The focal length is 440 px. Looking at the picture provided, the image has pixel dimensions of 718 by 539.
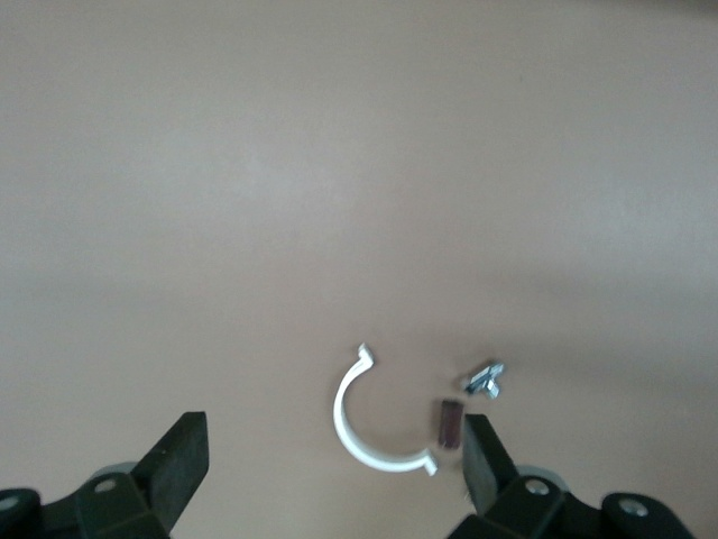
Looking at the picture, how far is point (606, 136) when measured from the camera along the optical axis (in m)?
0.541

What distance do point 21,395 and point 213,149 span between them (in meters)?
0.481

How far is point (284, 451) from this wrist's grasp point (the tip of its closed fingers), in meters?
0.515

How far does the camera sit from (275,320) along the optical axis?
23.94 inches

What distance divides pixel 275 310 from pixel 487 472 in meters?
0.510

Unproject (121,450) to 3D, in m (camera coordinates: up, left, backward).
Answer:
(-0.267, 0.365, -0.653)

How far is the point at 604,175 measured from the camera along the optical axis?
0.547m

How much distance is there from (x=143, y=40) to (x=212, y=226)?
26.4 centimetres

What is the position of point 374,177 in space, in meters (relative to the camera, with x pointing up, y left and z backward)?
(0.127, -0.015, -0.574)

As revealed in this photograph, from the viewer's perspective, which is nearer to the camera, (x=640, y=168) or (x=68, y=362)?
(x=640, y=168)

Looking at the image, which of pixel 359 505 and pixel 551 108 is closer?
pixel 551 108

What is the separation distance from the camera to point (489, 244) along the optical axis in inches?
22.42

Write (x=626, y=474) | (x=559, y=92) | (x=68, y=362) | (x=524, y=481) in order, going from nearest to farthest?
(x=524, y=481), (x=559, y=92), (x=626, y=474), (x=68, y=362)

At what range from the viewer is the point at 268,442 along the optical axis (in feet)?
2.066

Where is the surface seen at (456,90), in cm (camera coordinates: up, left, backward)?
(23.4, -11.9, -55.2)

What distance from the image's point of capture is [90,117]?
1.966ft

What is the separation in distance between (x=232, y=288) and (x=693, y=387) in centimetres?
63.2

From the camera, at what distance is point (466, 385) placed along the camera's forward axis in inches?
22.77

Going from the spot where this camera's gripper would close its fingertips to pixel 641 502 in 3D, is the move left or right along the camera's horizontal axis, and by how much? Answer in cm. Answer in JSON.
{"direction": "right", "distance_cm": 7.5}

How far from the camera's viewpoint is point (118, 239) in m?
0.616

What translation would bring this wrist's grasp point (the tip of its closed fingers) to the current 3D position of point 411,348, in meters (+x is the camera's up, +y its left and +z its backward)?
(-0.039, -0.077, -0.430)

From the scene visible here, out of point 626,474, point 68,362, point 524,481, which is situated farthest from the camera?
point 68,362

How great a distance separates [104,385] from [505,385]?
581mm

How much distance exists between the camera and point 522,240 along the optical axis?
56.5 centimetres

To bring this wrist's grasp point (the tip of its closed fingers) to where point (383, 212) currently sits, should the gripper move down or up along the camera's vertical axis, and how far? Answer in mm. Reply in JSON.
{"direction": "up", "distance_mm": 144}

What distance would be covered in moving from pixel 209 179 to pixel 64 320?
30.8 cm
